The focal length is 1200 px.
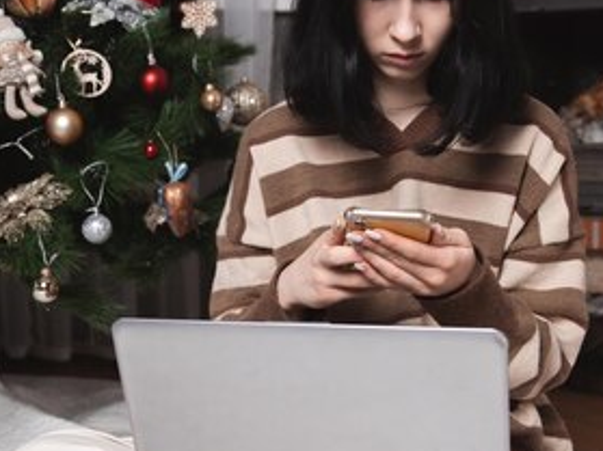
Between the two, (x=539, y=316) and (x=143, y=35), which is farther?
(x=143, y=35)

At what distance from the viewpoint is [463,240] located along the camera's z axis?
0.90 metres

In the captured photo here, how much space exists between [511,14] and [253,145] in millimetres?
292

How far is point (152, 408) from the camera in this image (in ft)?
2.90

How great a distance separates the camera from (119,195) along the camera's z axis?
1.69m

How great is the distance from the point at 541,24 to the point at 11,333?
1.27 metres

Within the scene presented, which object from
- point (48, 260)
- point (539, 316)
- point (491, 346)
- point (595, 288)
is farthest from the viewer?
point (595, 288)

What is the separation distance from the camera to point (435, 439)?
816 millimetres

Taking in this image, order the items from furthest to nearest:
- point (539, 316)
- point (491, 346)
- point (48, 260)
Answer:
point (48, 260)
point (539, 316)
point (491, 346)

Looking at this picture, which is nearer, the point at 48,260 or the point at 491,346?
the point at 491,346

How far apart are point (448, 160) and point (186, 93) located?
0.66 metres

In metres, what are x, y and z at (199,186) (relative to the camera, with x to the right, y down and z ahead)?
(-0.21, -0.08, 2.46)

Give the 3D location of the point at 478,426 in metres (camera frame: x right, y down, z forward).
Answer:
(0.12, 0.13, 0.80)

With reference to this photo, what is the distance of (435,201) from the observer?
46.1 inches

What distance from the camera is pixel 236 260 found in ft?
4.03

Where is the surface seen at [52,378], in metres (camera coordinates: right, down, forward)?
(-0.46, 0.28, 2.20)

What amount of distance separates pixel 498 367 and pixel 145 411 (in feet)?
0.89

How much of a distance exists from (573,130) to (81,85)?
1150 millimetres

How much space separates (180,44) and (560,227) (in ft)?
2.50

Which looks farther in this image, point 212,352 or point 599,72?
point 599,72

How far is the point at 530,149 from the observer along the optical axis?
46.3 inches

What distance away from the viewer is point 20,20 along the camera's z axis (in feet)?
5.45

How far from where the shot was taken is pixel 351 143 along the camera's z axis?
3.92 ft
